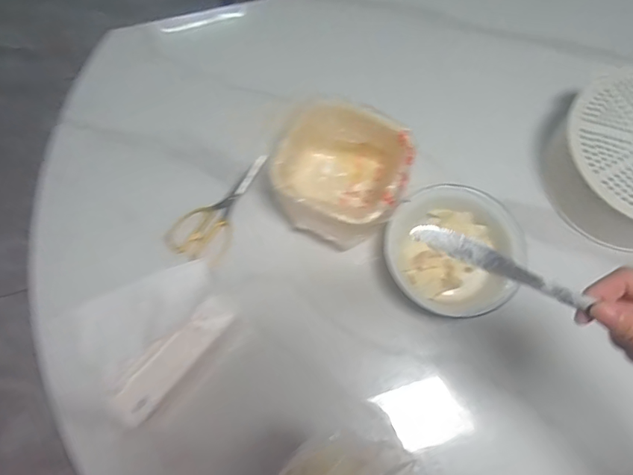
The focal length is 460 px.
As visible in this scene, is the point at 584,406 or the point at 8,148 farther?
the point at 8,148

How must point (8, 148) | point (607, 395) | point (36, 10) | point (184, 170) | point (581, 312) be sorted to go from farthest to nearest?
point (36, 10), point (8, 148), point (184, 170), point (607, 395), point (581, 312)

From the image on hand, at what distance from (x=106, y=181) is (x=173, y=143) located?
0.365ft

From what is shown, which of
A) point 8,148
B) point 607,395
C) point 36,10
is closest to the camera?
point 607,395

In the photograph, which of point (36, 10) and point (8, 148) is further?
point (36, 10)

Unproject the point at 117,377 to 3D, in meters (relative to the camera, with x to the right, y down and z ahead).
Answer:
(-0.208, 0.146, 0.487)

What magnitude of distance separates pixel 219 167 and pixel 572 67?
1.925 feet

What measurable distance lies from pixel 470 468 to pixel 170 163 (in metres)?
0.588

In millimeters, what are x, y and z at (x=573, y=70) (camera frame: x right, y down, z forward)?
(417, -271, 727)

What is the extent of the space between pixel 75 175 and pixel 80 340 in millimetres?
276

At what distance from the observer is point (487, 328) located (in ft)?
1.974

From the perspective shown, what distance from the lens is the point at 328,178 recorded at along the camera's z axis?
66.8cm

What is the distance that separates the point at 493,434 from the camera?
57.3cm

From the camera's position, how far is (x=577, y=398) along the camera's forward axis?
568 mm

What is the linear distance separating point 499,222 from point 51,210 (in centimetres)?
61.1

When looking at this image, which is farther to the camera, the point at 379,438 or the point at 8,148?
the point at 8,148

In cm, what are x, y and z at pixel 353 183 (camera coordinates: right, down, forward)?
(5.5, -8.0, 67.5)

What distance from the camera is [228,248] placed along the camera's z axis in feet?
2.123

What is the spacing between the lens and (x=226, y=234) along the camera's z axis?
0.653m

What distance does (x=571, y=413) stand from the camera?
566mm

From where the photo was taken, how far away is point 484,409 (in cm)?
58.3

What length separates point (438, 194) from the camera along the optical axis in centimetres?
60.4

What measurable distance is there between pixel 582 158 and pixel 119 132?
0.661 meters
